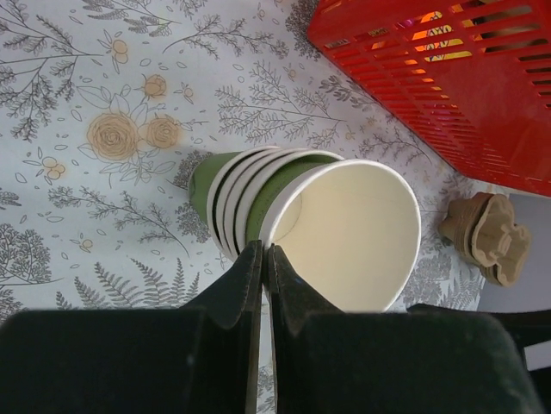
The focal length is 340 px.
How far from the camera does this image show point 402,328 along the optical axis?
0.107 ft

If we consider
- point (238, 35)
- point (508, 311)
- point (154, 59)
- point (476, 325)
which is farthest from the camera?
point (508, 311)

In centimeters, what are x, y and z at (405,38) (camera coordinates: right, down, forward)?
(11.0, -13.8, 26.8)

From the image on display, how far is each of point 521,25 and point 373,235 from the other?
15.6 centimetres

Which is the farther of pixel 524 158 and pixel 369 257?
pixel 524 158

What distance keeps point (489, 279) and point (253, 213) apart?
0.586 m

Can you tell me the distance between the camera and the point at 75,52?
0.834 feet

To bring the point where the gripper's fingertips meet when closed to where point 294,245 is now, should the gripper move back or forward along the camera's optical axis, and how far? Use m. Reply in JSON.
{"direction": "forward", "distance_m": 0.078}

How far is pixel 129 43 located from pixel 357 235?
236 mm

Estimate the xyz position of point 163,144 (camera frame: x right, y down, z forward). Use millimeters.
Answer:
(-95, -59, 302)

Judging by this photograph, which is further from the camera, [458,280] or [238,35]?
[458,280]

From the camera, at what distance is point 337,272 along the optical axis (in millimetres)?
201

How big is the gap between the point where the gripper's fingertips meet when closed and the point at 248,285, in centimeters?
5.7

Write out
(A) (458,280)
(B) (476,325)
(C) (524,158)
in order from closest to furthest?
(B) (476,325), (C) (524,158), (A) (458,280)

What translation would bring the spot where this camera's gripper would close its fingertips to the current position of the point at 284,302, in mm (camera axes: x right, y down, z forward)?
(5, 4, -68)

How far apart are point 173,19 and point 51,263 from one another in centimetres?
22.8

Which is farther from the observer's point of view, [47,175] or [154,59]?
[154,59]

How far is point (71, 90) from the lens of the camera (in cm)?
25.8

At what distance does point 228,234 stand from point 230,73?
0.194m

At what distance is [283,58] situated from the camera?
1.140 ft

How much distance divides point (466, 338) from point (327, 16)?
13.53 inches

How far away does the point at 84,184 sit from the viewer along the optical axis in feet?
0.904

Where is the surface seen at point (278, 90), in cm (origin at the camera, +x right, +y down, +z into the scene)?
(1.0, -12.5, 35.2)

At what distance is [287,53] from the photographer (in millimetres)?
349

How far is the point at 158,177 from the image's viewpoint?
306 millimetres

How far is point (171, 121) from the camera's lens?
0.990 feet

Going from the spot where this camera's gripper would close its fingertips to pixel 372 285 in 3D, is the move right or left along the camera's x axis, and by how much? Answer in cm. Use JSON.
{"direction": "right", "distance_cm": 5.8}
